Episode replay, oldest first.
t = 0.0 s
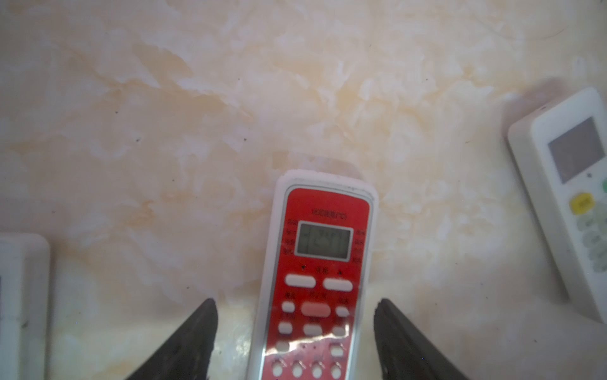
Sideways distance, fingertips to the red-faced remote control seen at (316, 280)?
Right: 11 mm
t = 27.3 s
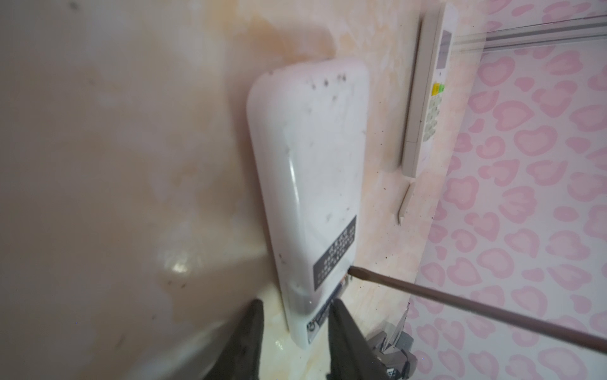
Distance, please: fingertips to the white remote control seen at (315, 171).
62 mm
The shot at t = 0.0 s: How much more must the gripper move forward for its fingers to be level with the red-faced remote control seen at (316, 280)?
12 mm
